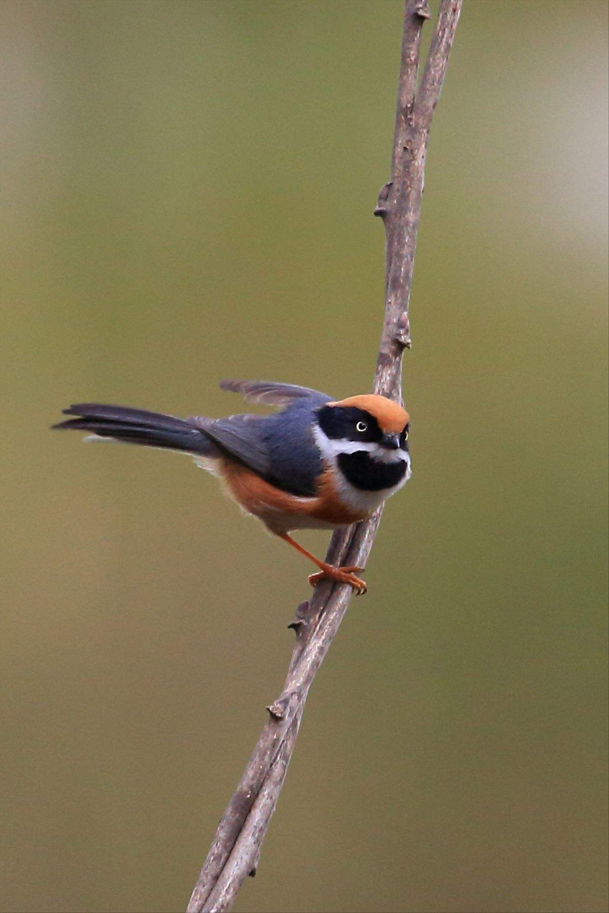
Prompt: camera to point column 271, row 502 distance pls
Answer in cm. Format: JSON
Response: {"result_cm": 43.0}

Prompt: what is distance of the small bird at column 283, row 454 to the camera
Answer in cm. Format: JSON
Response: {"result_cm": 42.4}

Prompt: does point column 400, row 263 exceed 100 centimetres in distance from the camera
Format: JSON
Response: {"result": false}

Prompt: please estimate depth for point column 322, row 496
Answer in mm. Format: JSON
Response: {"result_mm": 410}

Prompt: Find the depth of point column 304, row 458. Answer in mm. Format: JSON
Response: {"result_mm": 419}

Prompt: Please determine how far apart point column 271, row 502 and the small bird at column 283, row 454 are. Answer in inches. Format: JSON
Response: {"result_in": 0.6}

